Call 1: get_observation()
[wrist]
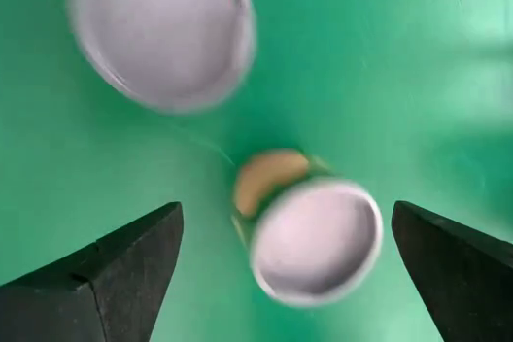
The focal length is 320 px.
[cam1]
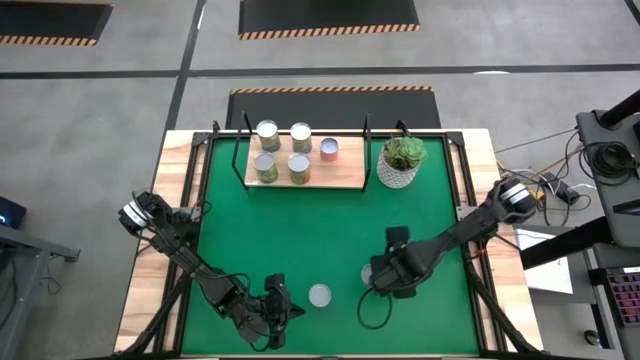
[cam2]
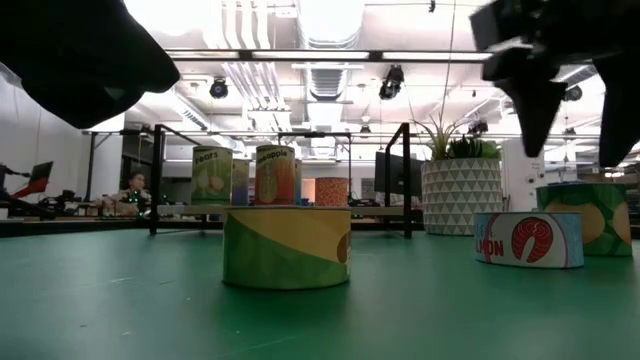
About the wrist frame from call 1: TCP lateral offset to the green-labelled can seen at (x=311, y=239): Right: 1.2 cm
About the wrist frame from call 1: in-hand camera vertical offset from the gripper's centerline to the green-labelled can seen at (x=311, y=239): Down: 3.2 cm
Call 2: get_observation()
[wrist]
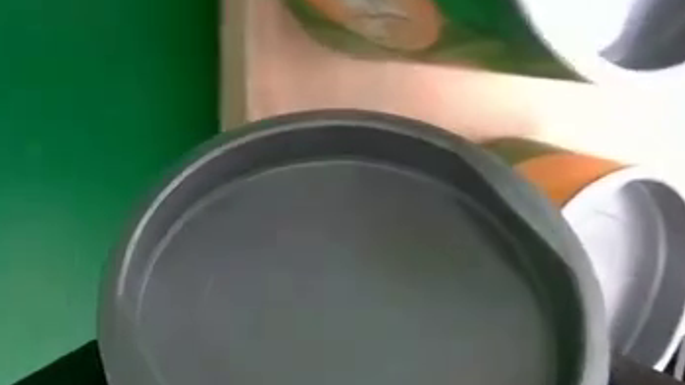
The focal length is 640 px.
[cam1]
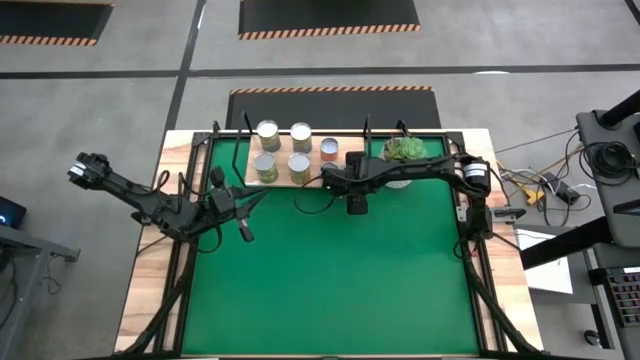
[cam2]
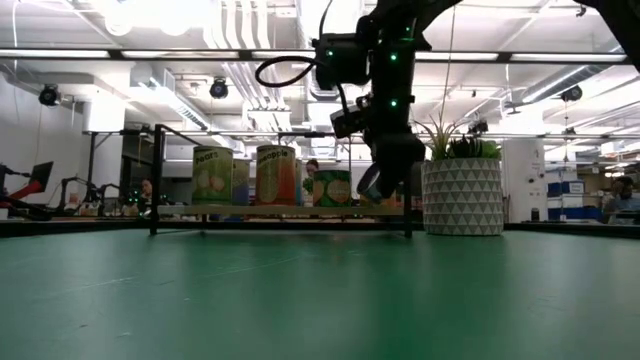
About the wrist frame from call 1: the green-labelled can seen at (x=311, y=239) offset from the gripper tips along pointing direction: 3.6 cm
